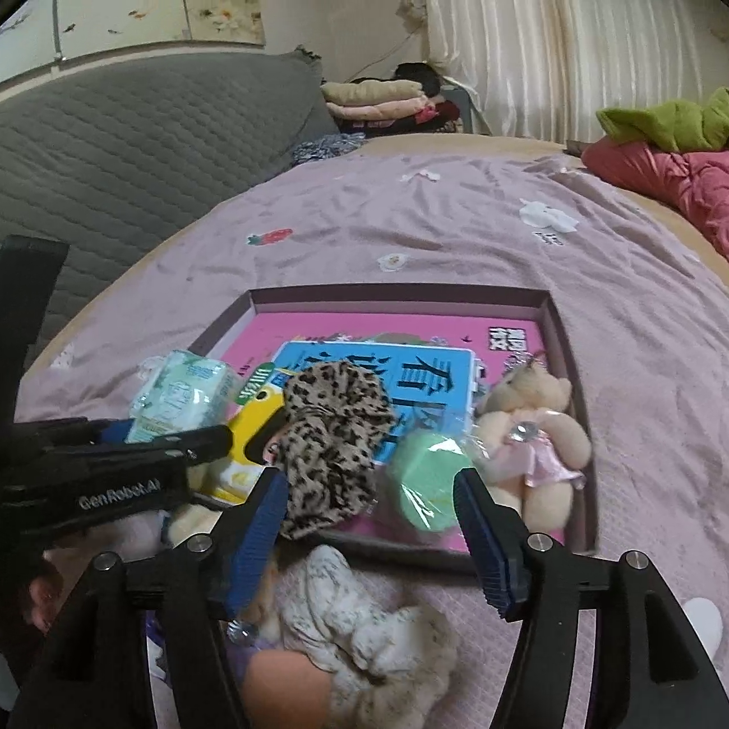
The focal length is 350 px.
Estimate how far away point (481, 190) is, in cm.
52.7
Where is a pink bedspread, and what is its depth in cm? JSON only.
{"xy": [659, 348], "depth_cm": 23.0}
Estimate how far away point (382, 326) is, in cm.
30.8
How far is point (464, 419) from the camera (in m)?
0.22
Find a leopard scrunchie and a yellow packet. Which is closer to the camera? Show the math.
Leopard scrunchie: pixel (331, 443), depth ≈ 15.5 cm
Yellow packet: pixel (255, 427), depth ≈ 21.7 cm
Comparison: 15.5 < 21.7
Closer: leopard scrunchie
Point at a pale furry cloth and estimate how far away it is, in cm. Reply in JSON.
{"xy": [373, 634], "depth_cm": 10.8}
